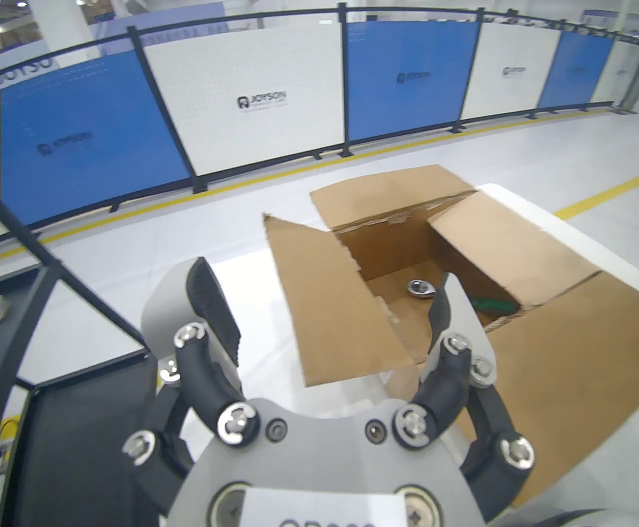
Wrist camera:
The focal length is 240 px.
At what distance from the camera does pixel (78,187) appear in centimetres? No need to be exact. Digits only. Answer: 174
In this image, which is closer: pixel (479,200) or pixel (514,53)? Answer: pixel (479,200)
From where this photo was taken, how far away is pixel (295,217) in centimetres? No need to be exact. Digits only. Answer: 174
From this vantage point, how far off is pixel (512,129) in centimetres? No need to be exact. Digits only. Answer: 275
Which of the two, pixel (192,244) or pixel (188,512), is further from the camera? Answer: pixel (192,244)
